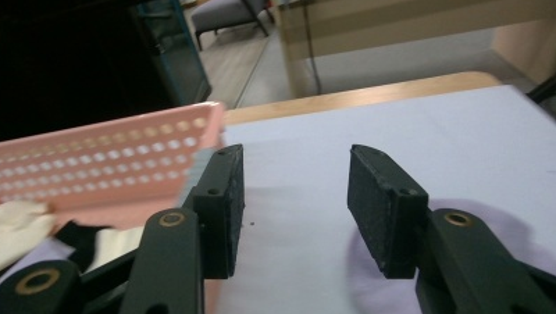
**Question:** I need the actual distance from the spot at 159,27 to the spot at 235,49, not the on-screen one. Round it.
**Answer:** 1.4 metres.

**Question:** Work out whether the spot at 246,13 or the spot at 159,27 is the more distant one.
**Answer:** The spot at 246,13.

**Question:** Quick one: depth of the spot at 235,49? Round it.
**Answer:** 2.8 metres.

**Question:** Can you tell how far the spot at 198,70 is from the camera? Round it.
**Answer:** 1.9 metres.

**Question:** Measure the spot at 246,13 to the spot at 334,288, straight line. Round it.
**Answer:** 3.0 metres.

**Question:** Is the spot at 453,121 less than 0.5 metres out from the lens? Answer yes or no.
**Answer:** Yes.

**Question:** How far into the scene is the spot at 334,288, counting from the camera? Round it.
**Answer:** 0.2 metres.

